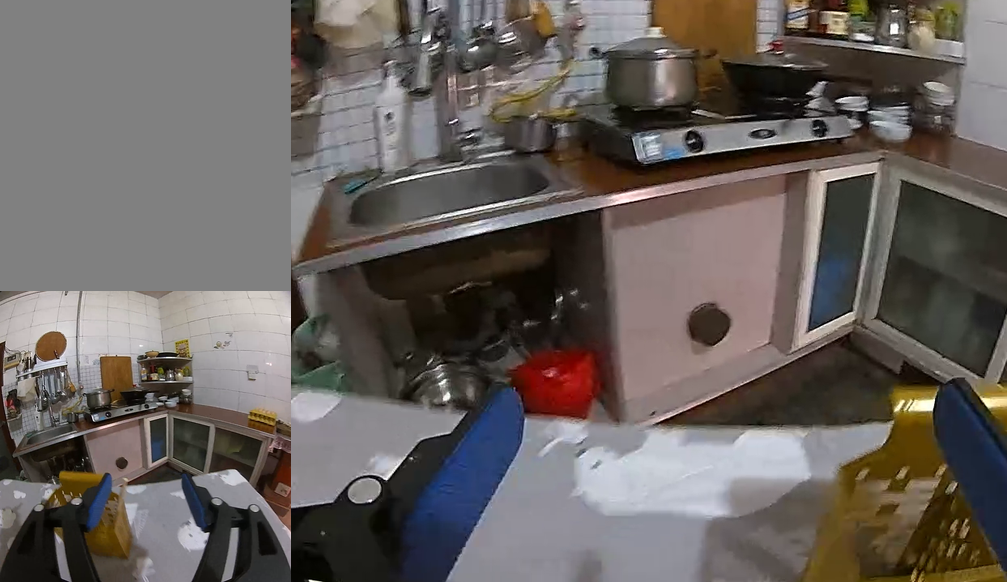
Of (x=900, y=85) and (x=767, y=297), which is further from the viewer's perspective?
(x=900, y=85)

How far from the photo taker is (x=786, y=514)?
328 millimetres

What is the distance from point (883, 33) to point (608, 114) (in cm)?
105.2

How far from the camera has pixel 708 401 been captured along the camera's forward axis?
4.765 feet

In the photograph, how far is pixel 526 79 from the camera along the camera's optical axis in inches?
50.90

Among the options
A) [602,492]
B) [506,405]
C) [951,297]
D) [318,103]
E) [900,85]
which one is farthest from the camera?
[900,85]

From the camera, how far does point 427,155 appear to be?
49.74 inches

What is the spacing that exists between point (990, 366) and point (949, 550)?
1.27m

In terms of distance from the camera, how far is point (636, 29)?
1.40m

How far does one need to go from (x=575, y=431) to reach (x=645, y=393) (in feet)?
3.04

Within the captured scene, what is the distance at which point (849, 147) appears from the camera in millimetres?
1348

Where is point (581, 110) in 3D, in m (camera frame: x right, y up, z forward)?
(-0.202, 0.508, 1.363)

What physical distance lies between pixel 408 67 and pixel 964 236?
1.59 meters

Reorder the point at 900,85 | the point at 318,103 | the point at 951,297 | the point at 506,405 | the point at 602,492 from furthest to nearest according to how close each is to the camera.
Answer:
1. the point at 900,85
2. the point at 951,297
3. the point at 318,103
4. the point at 602,492
5. the point at 506,405

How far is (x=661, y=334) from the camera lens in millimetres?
1266

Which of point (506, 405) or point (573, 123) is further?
point (573, 123)

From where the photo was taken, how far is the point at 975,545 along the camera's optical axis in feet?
0.68

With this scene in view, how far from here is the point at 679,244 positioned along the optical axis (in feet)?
3.85

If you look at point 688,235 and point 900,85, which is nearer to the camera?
point 688,235

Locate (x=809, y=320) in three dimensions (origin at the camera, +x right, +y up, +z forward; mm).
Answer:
(497, -96, 1504)

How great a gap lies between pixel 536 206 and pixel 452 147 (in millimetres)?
506

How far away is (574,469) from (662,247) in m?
0.82

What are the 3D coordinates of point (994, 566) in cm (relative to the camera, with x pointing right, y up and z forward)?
(14.1, -12.5, 15.3)
